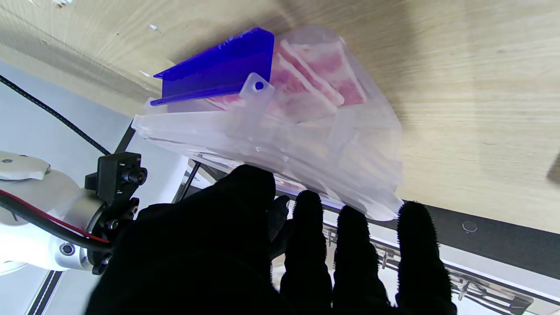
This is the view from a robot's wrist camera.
Say the depth of the spot at pixel column 305, row 61. Answer: 0.135 meters
Estimate the distance from the camera to the spot at pixel column 249, row 110. Answer: 0.092 meters
Does the camera see the spot at pixel column 107, row 166 at a greater distance than the spot at pixel column 435, row 66? Answer: yes
From this vantage point, how far off is the spot at pixel column 281, row 141? Answer: 0.092 meters
Along the viewing direction, how far away is the spot at pixel column 507, row 152? Answer: 0.185 meters
How far away from the viewer does the spot at pixel column 286, row 34 sit? Answer: 0.133 meters
